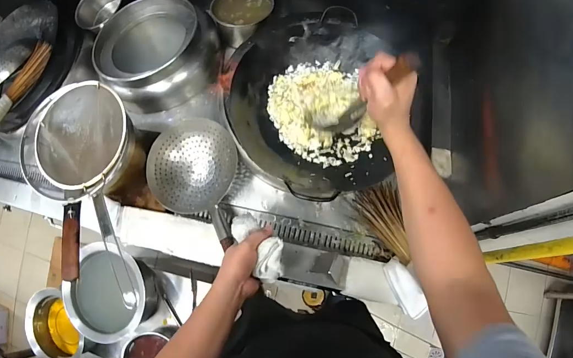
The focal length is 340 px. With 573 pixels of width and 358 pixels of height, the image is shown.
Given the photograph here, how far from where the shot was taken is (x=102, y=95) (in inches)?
25.84

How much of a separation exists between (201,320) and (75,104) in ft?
1.850

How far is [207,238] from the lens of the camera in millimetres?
742

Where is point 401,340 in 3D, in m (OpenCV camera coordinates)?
(0.539, 0.713, 1.357)

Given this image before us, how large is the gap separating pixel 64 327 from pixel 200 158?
0.723m

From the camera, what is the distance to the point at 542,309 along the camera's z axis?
4.262 feet

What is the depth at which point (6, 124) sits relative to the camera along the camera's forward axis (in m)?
0.802

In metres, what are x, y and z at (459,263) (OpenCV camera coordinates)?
(0.216, 0.096, 0.372)

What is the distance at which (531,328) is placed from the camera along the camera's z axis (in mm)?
1284

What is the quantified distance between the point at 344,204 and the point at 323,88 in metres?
0.294

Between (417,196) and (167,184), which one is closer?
(417,196)

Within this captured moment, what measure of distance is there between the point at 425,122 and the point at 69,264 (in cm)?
87.5

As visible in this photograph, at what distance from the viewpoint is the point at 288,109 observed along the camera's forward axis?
799mm

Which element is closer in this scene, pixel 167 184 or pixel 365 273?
pixel 365 273

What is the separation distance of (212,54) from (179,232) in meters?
0.495

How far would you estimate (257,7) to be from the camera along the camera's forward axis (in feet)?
2.849

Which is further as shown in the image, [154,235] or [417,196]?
[154,235]

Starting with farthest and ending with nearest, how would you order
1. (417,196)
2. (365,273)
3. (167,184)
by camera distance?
(167,184), (365,273), (417,196)

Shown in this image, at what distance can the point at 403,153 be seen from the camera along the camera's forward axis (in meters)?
0.444

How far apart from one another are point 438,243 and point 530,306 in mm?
1520

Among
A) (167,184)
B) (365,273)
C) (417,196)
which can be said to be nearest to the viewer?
(417,196)

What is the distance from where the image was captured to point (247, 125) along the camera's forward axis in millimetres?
773

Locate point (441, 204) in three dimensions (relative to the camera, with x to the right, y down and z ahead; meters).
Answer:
(0.205, 0.028, 0.417)
